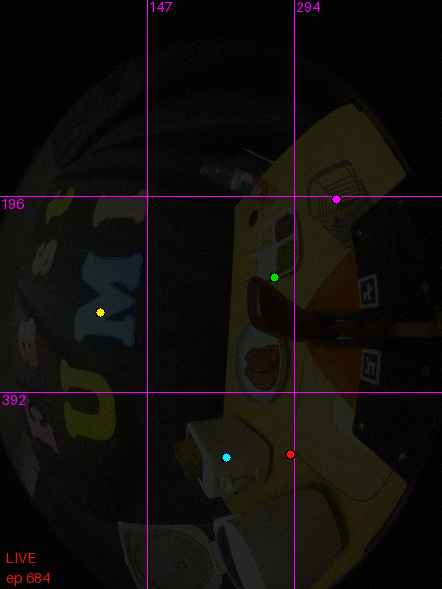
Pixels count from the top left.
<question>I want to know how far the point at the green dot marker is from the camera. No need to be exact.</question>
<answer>43 centimetres</answer>
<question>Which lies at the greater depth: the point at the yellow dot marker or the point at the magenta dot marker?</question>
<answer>the point at the yellow dot marker</answer>
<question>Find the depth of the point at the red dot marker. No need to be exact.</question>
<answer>27 centimetres</answer>
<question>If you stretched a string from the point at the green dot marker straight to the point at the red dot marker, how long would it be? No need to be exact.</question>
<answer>39 centimetres</answer>
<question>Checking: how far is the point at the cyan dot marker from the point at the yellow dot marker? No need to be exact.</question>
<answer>66 centimetres</answer>
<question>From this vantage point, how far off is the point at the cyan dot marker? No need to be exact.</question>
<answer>30 centimetres</answer>
